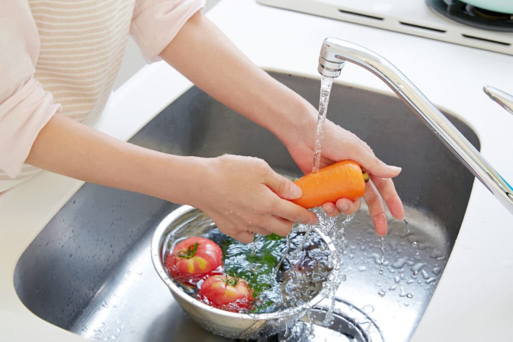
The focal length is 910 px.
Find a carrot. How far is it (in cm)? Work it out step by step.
Location: (332, 185)
Edge pixels: (292, 201), (366, 174)
Apparent size = √((366 - 292)² + (201 - 174)²) = 79 px
True size ≈ 10.5 cm
Depth = focal length · true size / apparent size = 910 · 10.5 / 79 = 120.9 cm
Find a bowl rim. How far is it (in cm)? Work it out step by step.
Location: (219, 311)
Edge pixels: (151, 251), (317, 303)
Apparent size = √((317 - 151)² + (303 - 251)²) = 174 px
True size ≈ 23.1 cm
Depth = focal length · true size / apparent size = 910 · 23.1 / 174 = 120.8 cm
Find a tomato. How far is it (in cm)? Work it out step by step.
Location: (226, 293)
Edge pixels: (199, 288), (254, 298)
Apparent size = √((254 - 199)² + (298 - 288)²) = 56 px
True size ≈ 7.3 cm
Depth = focal length · true size / apparent size = 910 · 7.3 / 56 = 118.6 cm
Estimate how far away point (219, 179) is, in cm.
112.5
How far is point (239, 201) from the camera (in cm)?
113.8
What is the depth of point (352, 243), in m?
1.42
